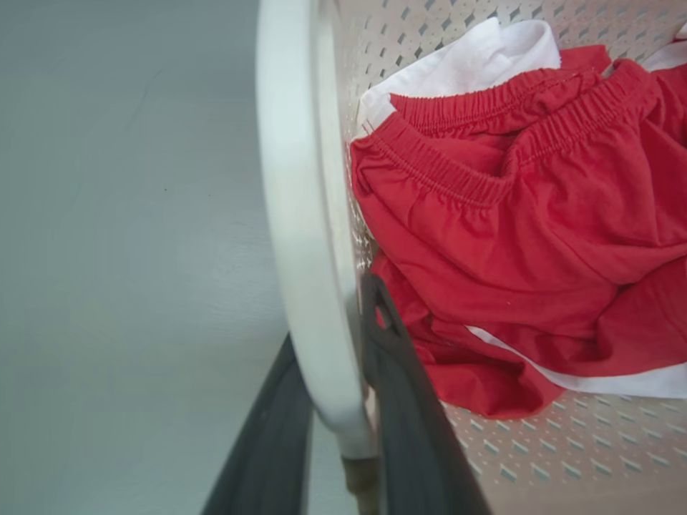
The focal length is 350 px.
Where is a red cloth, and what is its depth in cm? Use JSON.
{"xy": [567, 236], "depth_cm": 16.9}
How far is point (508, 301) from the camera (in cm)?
18.7
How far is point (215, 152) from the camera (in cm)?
21.7
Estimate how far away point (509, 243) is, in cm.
17.5
